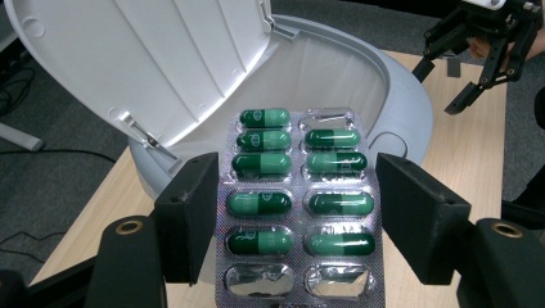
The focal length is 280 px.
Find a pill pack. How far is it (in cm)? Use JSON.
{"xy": [300, 227], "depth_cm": 8.4}
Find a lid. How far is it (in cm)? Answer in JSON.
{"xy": [152, 59], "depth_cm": 18.2}
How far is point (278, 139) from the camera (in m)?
0.10
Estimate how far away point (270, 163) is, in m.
0.09
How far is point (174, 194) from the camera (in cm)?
7.0
